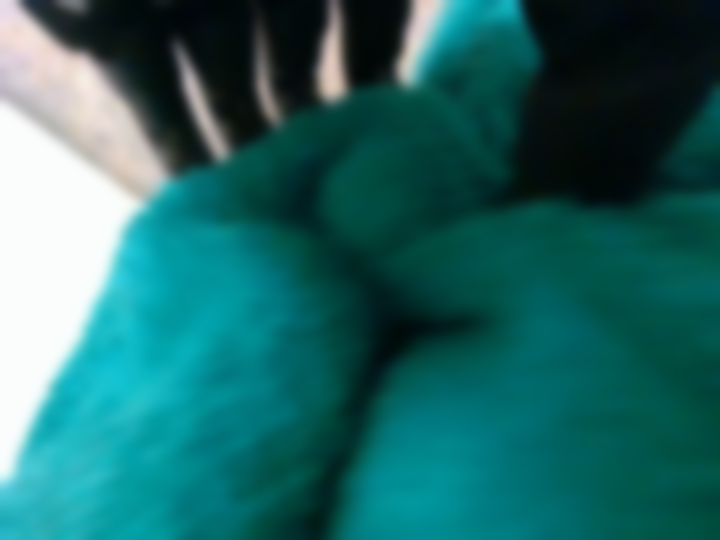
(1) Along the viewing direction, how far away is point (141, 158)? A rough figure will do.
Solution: Around 467 mm.
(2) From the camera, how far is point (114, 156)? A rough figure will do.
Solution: Around 467 mm.
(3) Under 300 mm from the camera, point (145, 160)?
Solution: No.
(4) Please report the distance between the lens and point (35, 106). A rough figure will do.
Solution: Around 458 mm.
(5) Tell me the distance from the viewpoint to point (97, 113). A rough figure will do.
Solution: Around 459 mm.
